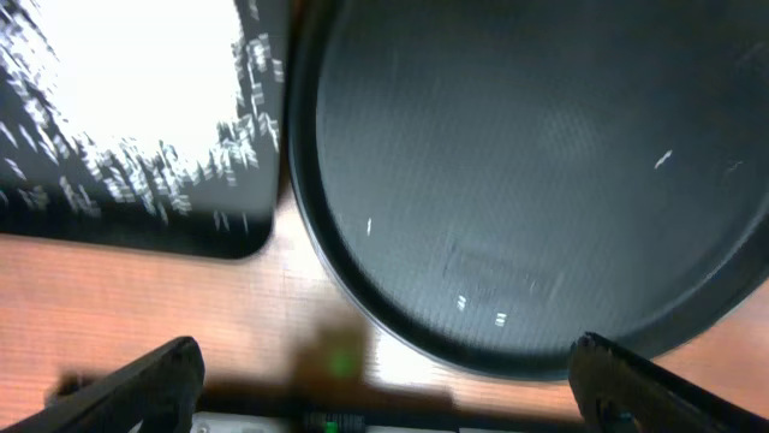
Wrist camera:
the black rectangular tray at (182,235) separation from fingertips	22 centimeters.
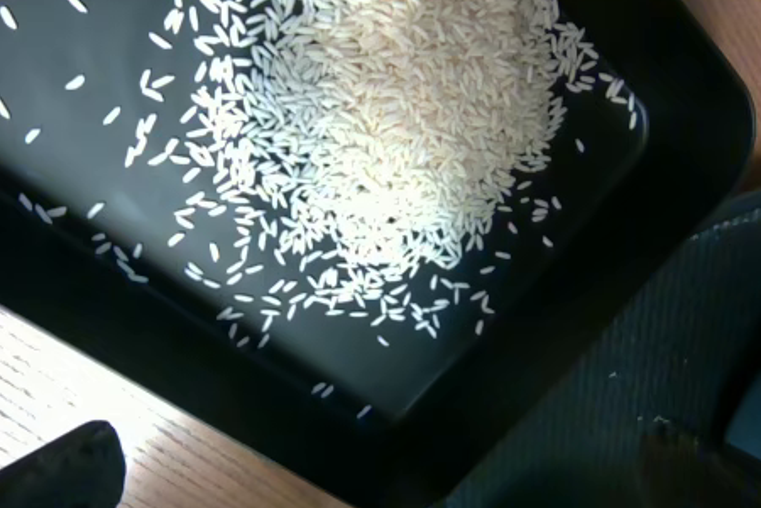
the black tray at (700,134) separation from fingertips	17 centimeters.
